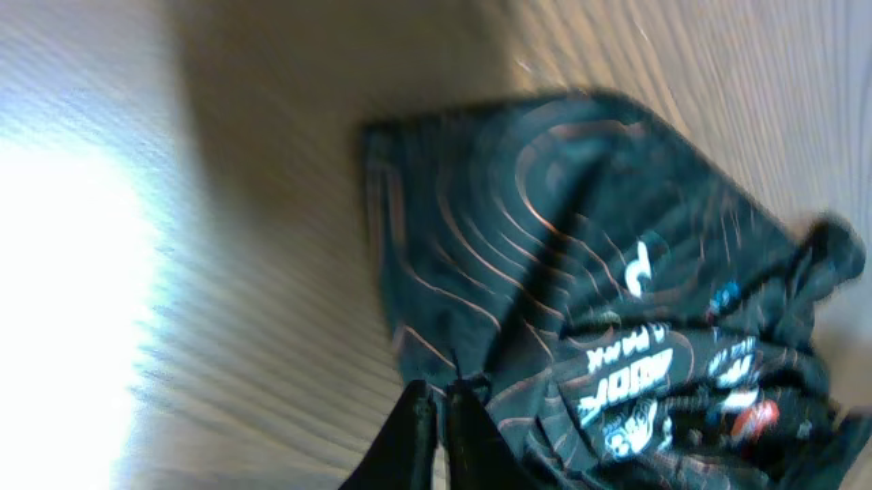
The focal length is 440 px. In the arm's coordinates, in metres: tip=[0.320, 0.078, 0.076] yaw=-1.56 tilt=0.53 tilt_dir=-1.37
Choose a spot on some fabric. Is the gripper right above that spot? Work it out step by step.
Fabric: pixel (597, 285)
Spot straight below the gripper: (319, 261)
Gap right in the picture ~ 0.155 m
Gap up in the picture ~ -0.045 m
Picture right, in the arm's axes = (cos(yaw), sin(yaw)) = (cos(-1.56), sin(-1.56)) = (0.011, -1.000)
Picture up, in the arm's axes = (-sin(yaw), cos(yaw)) = (1.000, 0.011)
Move = gap right * picture right + gap up * picture up = 0.155 * (0.011, -1.000) + (-0.045) * (1.000, 0.011) = (-0.043, -0.155) m
New position = tip + move = (0.320, 0.078) + (-0.043, -0.155) = (0.277, -0.077) m
Distance to move = sqrt((-0.043)**2 + (-0.155)**2) = 0.161 m
Lined up (within 0.02 m)? 0.161 >= 0.02, so no
